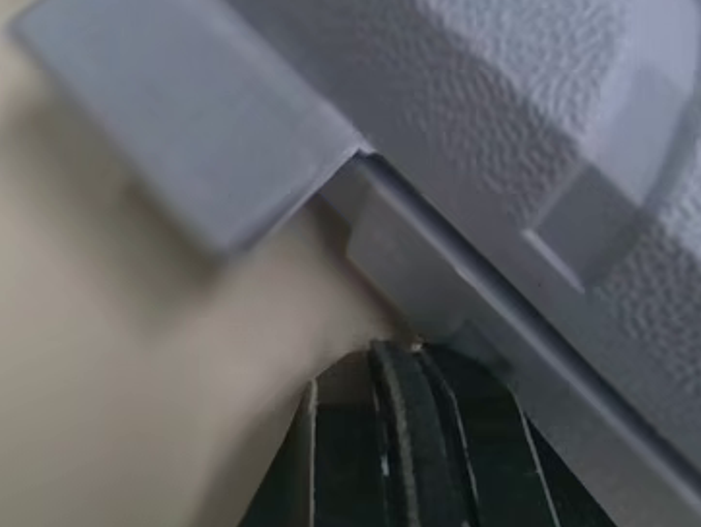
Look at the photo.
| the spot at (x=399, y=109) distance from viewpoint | 78mm. |
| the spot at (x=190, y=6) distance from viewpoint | 88mm. |
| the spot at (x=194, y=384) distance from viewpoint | 95mm. |
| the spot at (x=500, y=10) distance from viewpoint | 70mm. |
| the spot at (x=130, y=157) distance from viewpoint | 80mm. |
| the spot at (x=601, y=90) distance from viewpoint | 67mm. |
